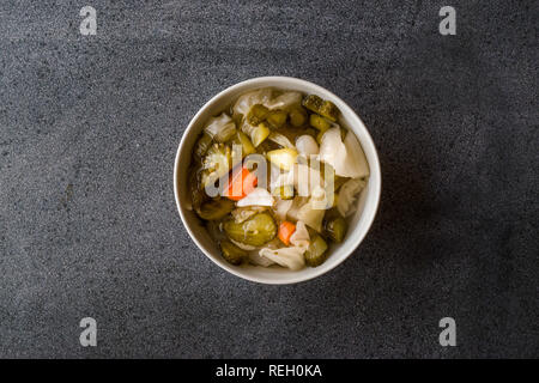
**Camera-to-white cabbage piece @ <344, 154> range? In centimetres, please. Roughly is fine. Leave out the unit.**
53

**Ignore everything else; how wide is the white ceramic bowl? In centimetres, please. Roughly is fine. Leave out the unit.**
14

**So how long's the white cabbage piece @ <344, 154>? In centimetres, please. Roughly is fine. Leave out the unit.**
4

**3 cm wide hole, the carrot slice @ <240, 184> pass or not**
yep

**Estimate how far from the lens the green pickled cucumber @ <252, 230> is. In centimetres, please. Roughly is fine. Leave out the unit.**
53

